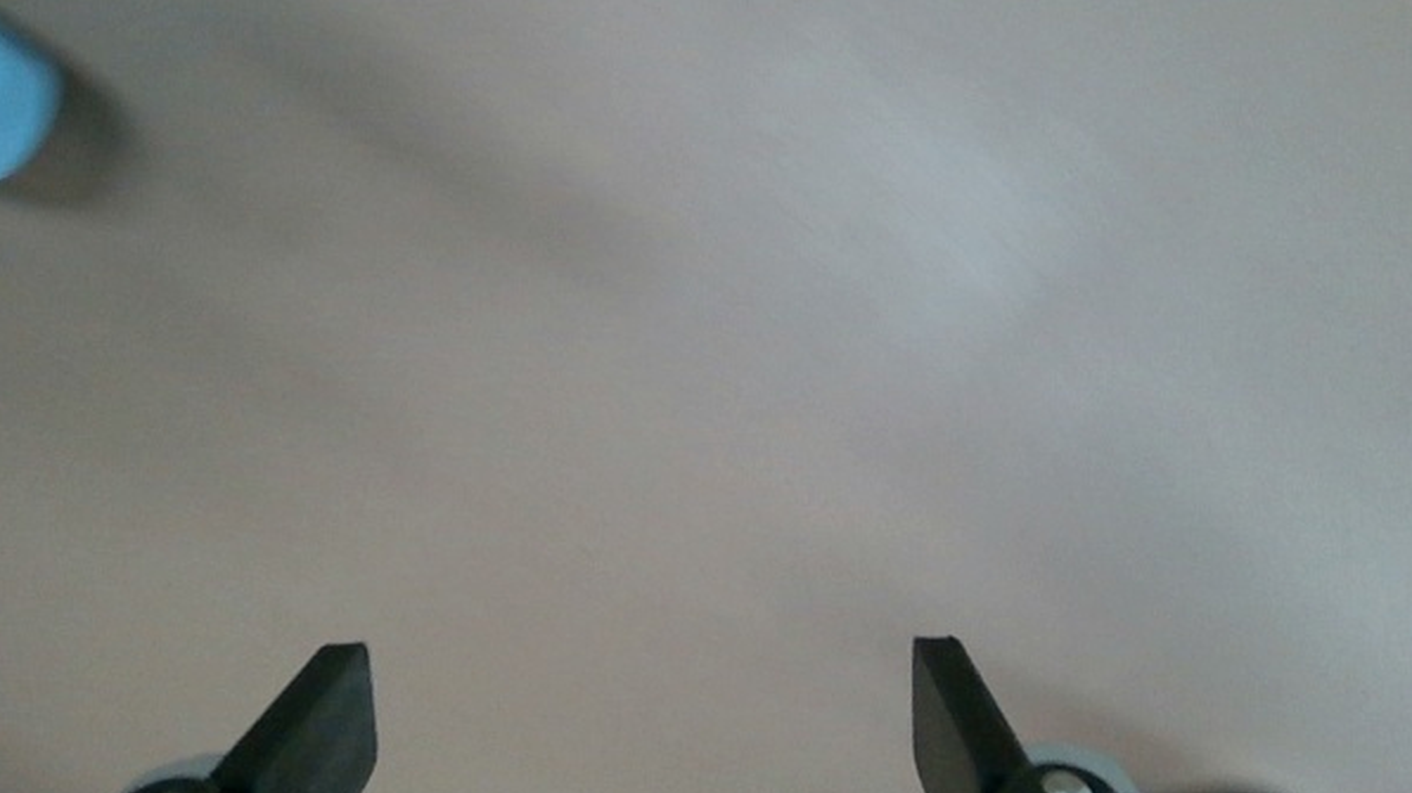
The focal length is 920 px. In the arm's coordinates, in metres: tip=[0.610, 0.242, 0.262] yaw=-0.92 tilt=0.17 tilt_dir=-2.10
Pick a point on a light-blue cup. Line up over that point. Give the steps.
Light-blue cup: pixel (1, 88)
Where the gripper would land: (635, 298)
Gap right in the picture: about -0.225 m
Gap up in the picture: about 0.096 m
Picture right, in the arm's axes = (cos(yaw), sin(yaw)) = (cos(-0.92), sin(-0.92)) = (0.606, -0.796)
Picture up, in the arm's axes = (-sin(yaw), cos(yaw)) = (0.796, 0.606)
Move = gap right * picture right + gap up * picture up = -0.225 * (0.606, -0.796) + 0.096 * (0.796, 0.606) = (-0.060, 0.237) m
Goal = tip + move = (0.610, 0.242) + (-0.060, 0.237) = (0.550, 0.479) m
Length of the move = sqrt((-0.060)^2 + 0.237^2) = 0.244 m
Lined up already (within 0.02 m)? 0.244 >= 0.02, so no
